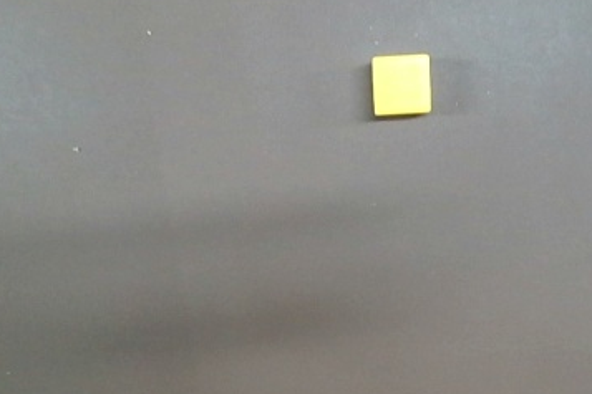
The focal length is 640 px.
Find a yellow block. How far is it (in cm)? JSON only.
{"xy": [402, 76], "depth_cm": 56.9}
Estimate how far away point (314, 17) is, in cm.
58.9
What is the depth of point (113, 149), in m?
0.62
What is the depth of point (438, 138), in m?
0.61
